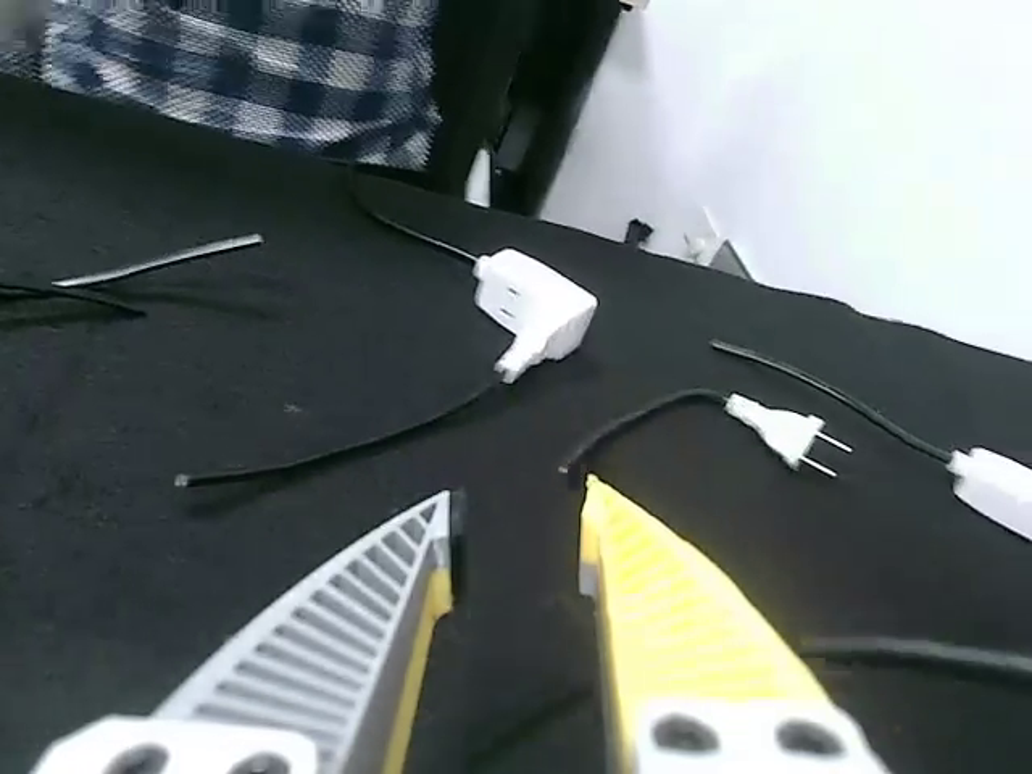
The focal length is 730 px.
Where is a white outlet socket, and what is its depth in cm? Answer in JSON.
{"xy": [534, 305], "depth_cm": 31.1}
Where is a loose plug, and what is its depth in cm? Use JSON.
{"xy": [782, 432], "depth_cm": 31.8}
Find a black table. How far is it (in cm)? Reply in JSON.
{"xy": [244, 353], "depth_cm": 26.2}
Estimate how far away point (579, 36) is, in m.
1.430
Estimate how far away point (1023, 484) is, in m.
0.330
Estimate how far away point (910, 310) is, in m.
0.986
